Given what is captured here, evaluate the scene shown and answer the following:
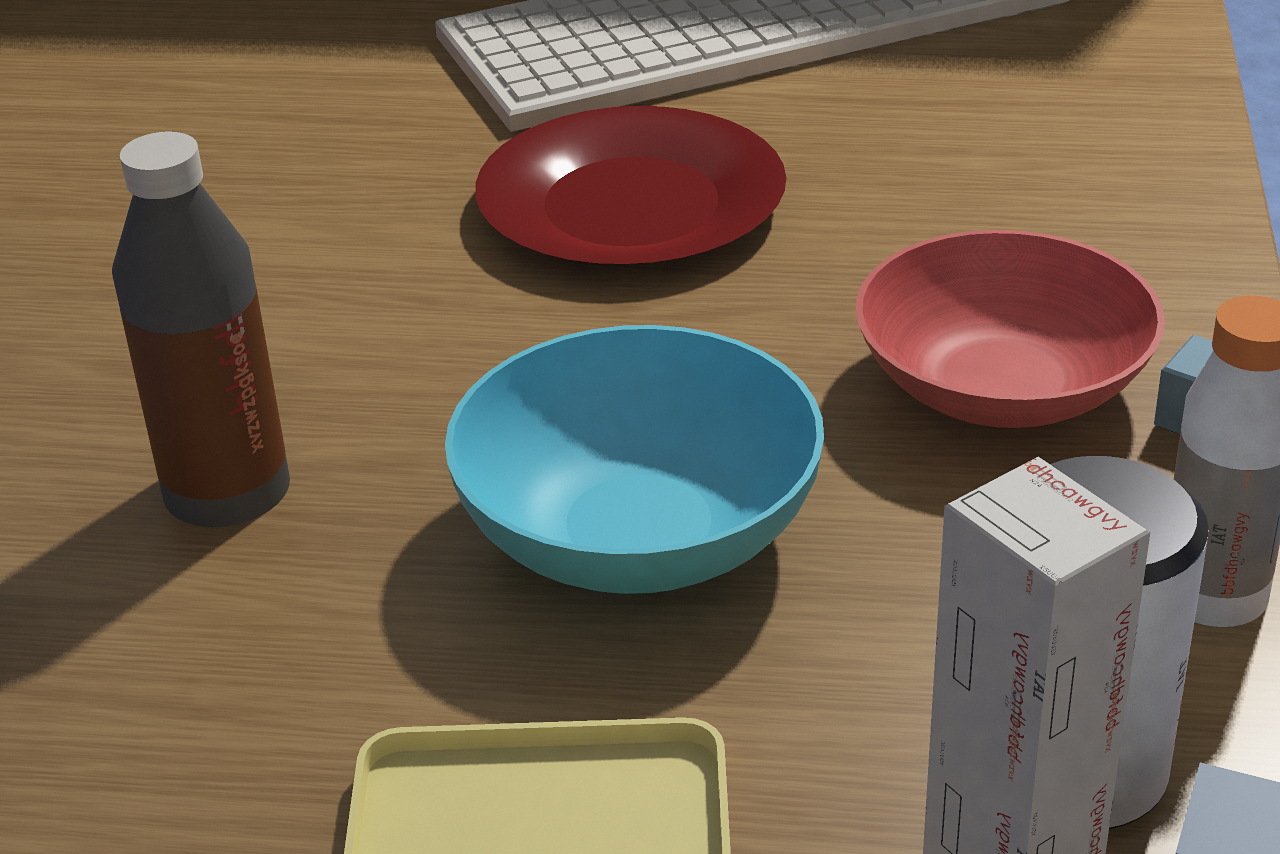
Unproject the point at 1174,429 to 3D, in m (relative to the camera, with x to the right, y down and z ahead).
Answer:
(0.234, 0.001, 0.915)

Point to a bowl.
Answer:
[635, 456]

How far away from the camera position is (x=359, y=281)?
1.042 meters

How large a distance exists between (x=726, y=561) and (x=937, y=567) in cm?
9.9

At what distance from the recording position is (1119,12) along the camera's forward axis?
1.247 meters

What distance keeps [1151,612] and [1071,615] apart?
0.109 meters

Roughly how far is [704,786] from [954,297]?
0.320 meters

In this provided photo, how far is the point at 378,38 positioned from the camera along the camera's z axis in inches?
49.53

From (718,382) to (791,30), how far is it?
0.374m

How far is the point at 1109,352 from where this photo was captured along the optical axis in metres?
0.945

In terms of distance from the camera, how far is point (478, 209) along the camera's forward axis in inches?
43.04

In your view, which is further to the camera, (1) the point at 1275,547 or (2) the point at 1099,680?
(1) the point at 1275,547

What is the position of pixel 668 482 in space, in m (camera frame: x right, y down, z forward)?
(0.012, 0.024, 0.897)

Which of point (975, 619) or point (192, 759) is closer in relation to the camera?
point (975, 619)

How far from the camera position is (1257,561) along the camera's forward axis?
0.799 meters

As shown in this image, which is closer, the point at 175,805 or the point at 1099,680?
the point at 1099,680

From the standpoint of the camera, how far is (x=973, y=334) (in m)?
0.976

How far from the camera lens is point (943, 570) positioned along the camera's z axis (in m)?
0.603
